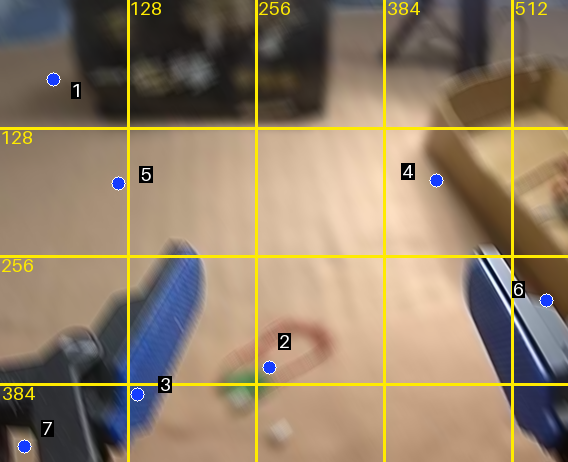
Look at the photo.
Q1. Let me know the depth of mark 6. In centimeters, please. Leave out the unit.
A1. 31.0

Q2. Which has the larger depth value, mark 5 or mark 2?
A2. mark 5

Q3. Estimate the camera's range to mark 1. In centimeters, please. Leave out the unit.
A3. 45.5

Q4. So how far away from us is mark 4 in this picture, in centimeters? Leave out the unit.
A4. 38.0

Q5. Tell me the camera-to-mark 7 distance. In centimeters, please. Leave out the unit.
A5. 25.6

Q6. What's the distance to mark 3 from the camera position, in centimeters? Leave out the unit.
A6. 8.1

